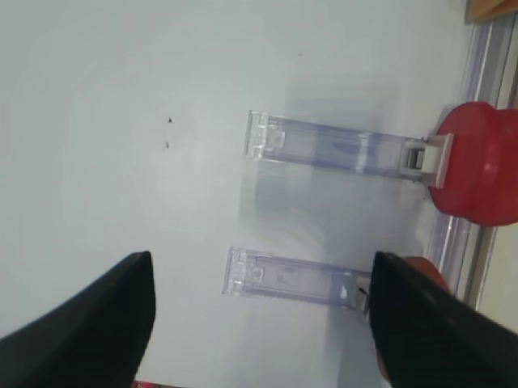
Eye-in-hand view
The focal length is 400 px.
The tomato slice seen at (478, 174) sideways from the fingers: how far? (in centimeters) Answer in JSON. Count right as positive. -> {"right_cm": 13.5}
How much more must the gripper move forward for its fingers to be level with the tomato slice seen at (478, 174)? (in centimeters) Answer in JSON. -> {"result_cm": 12.6}
